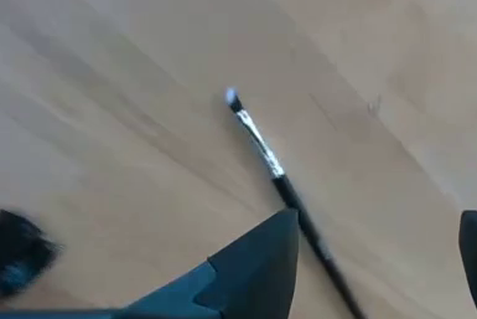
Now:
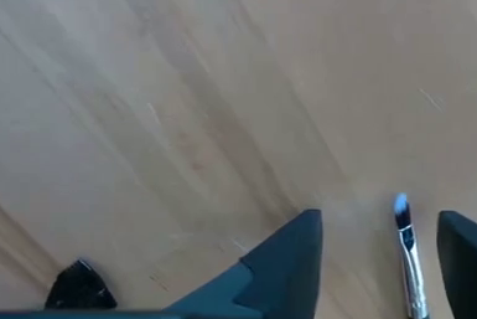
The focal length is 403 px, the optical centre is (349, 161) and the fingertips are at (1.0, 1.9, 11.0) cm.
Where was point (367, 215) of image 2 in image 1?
[208, 110]
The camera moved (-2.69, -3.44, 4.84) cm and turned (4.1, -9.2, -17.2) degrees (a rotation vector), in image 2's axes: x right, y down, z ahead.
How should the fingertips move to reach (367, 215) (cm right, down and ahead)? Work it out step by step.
In image 1: (208, 110)
Lens distortion: small
Corrected for the turn = (208, 110) rotated by (-4.1, 9.2, 17.2) degrees = (293, 112)
Disparity in y = 112 - 215 = -103 px
Pixels from centre = 112 - 161 = -49 px
Depth = (focal length × move down - pixels from centre × move ahead) / disparity = (403 × (-3.44) - (-49) × 4.84) / (-103) = (-1386.32 - (-237.16)) / (-103) = -1149.16 / (-103) = 11.2 cm
Right of the camera = (x - centre x) × depth / focal length = (367 - 349) × 11.2 / 403 = 0.5 cm
Down from the camera = (y - centre y) × depth / focal length = (215 - 161) × 11.2 / 403 = 1.5 cm
From the fingertips = (right, down, depth) - fingertips = (0.5, 1.5, 11.2) - (1.0, 1.9, 11.0) = (-0.5, -0.4, 0.2) cm
Is that point where the fingertips would close? yes
